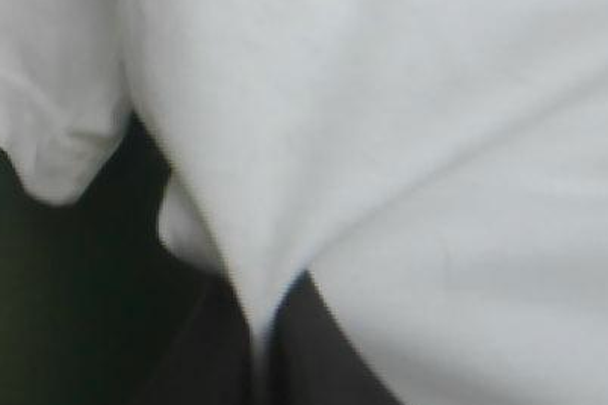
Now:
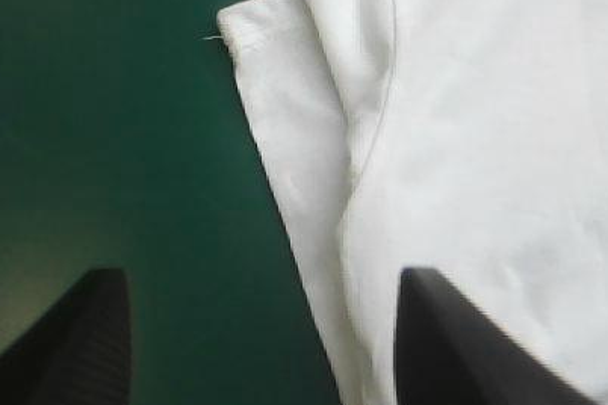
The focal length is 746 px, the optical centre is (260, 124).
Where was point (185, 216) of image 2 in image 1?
out of view
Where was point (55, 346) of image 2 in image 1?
on the gripper
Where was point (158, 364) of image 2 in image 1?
out of view
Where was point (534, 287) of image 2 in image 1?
out of view
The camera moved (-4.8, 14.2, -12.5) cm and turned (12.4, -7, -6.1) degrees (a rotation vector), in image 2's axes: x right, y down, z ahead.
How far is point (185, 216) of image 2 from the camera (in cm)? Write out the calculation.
In image 1: out of view, so can't triangulate
Estimated depth ≈ 34.2 cm
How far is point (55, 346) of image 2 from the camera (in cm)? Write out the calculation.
In image 1: it moves with the camera, so can't triangulate
Estimated depth ≈ 9.0 cm
